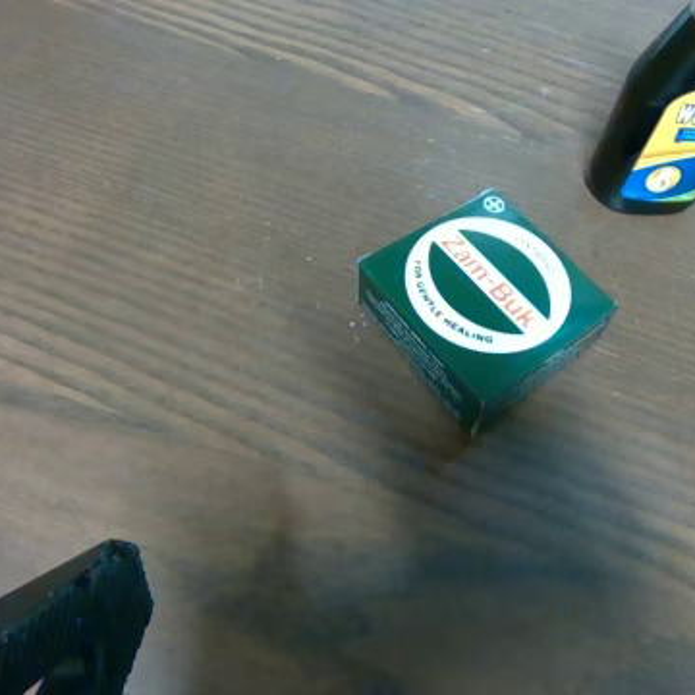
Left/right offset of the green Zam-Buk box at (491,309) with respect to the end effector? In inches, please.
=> right: 0.8
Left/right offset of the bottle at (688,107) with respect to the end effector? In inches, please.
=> right: 3.7
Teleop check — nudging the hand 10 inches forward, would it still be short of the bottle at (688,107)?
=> no
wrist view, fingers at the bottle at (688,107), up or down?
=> up
